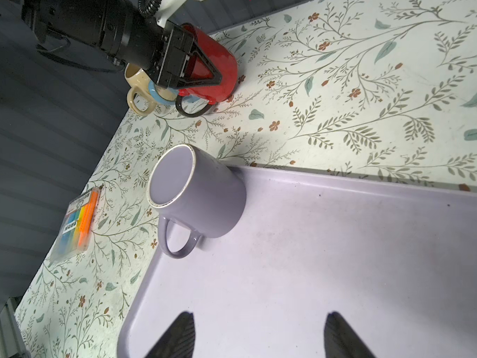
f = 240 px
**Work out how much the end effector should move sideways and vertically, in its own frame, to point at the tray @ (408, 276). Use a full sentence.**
Move the gripper 11.9 centimetres to the right and 5.2 centimetres down.

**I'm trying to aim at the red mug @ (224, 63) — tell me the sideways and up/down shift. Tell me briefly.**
5.1 centimetres to the left and 8.7 centimetres up.

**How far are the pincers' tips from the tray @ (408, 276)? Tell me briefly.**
14.9 centimetres, roughly.

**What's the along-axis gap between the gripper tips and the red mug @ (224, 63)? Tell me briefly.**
Roughly 34.8 centimetres ahead of the tips.

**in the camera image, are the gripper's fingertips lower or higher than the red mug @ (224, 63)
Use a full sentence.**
The gripper's fingertips are lower in the camera image.

